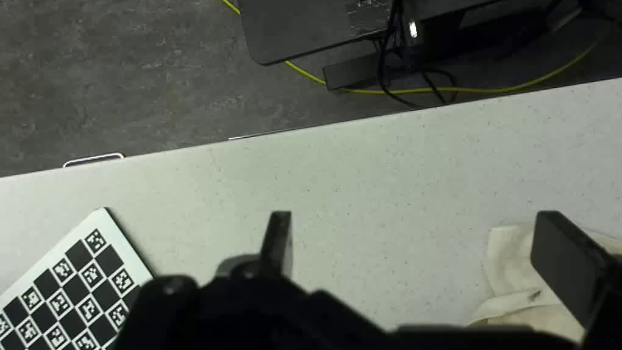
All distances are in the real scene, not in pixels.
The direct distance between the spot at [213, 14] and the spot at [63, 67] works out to 59 cm.
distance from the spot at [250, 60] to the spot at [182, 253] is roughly 102 cm
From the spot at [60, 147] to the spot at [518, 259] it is 162 cm.
